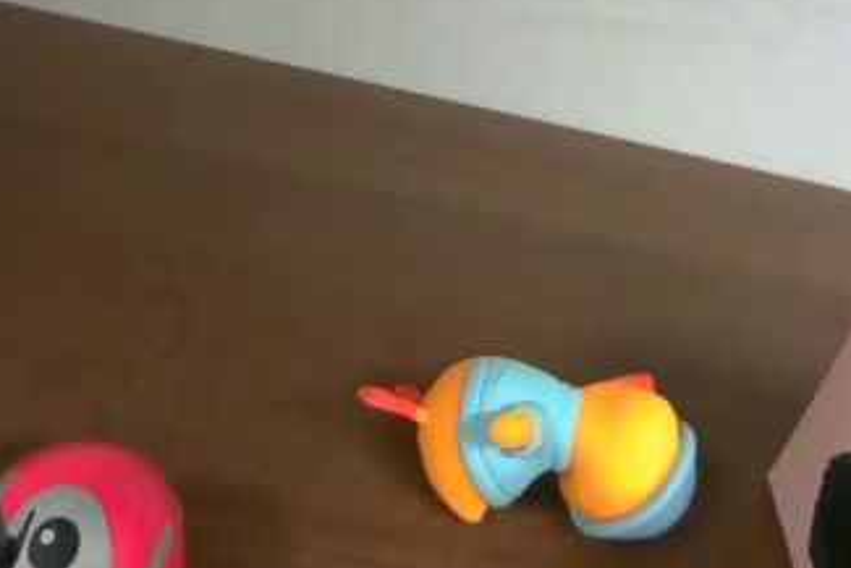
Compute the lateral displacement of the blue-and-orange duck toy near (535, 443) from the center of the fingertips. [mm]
right: 39
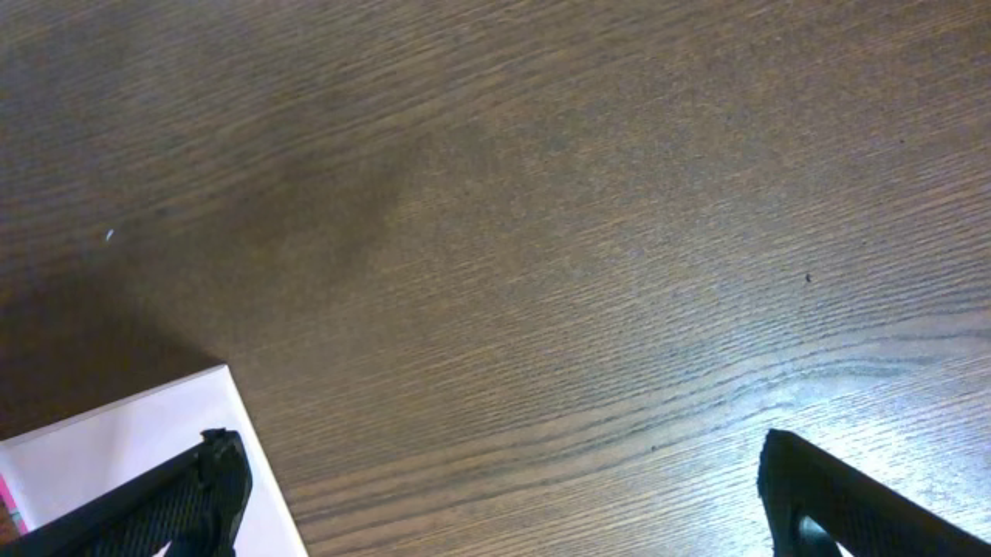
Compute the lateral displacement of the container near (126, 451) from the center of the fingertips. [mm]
left: 172
